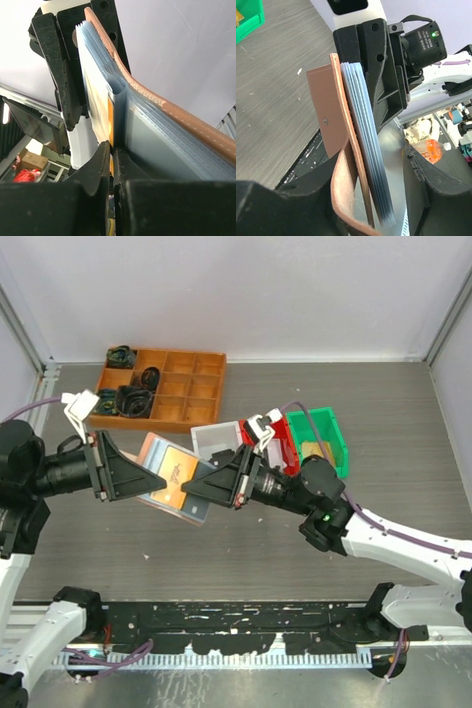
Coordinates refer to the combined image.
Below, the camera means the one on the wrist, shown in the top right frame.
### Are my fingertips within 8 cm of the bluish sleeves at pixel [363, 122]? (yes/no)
yes

